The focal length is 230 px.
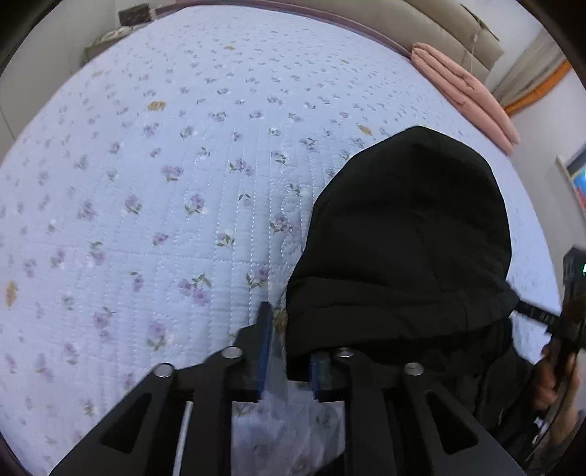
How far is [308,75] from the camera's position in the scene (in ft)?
0.849

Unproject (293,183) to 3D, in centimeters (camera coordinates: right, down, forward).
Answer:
(0.3, -4.8, 16.1)

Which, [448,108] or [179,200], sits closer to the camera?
[179,200]

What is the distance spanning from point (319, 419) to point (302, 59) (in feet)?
1.530

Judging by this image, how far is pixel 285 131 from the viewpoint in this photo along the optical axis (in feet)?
0.607

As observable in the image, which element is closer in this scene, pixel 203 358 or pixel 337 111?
pixel 203 358

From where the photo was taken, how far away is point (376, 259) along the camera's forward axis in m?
0.117

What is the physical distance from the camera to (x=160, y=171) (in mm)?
134

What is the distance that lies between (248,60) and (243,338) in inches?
13.94

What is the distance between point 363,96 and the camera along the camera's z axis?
27.3 cm

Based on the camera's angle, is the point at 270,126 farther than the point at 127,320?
Yes

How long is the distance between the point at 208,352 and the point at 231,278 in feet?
0.141

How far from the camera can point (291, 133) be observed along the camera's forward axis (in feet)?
0.610

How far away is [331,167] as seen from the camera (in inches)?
7.06

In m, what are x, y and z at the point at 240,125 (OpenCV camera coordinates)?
(-0.043, -0.111, 0.174)

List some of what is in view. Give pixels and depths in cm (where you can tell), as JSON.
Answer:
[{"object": "black hooded coat", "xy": [403, 234]}, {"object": "bed", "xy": [165, 165], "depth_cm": 13.8}]

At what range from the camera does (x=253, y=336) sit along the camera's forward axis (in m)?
0.089
